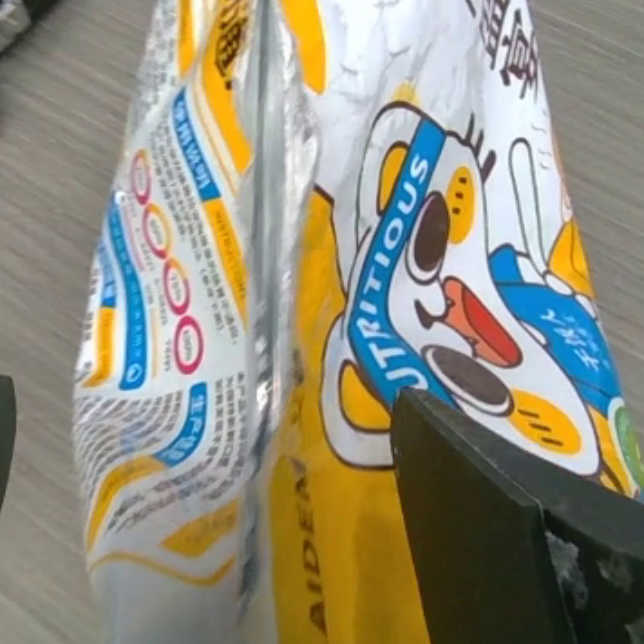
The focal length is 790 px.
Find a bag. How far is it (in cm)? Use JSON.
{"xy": [342, 266], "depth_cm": 18.4}
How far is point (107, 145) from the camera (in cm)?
44.0
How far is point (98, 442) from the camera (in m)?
0.226
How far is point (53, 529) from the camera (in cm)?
36.1
